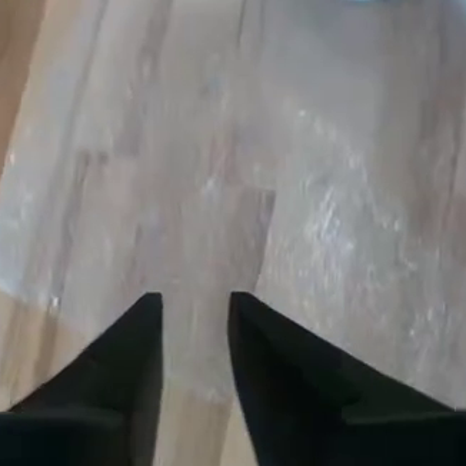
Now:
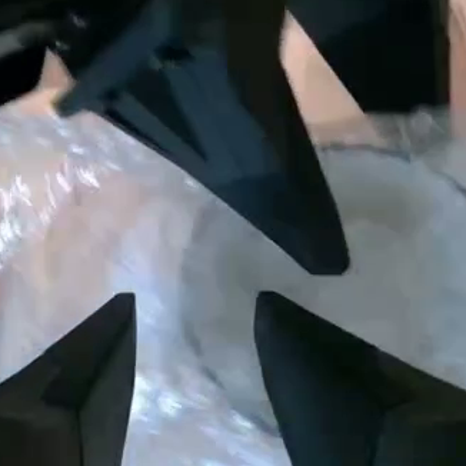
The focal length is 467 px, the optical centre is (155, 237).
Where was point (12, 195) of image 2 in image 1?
out of view
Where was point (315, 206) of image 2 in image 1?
moved
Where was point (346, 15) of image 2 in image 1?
out of view
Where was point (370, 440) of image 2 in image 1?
on the gripper
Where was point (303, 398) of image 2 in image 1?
on the gripper
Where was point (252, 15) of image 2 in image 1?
moved
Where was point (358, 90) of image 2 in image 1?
moved
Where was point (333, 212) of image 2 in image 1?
moved
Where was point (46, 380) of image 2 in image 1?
on the gripper
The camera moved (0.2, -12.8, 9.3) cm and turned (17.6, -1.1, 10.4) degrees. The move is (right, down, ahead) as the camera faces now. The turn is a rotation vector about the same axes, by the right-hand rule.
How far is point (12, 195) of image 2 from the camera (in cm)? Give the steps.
Same point in image 1: out of view, so can't triangulate
Depth by eye ~ 30.4 cm
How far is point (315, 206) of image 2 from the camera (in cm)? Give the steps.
Same point in image 1: it moved, so can't triangulate
Depth by eye ~ 10.8 cm
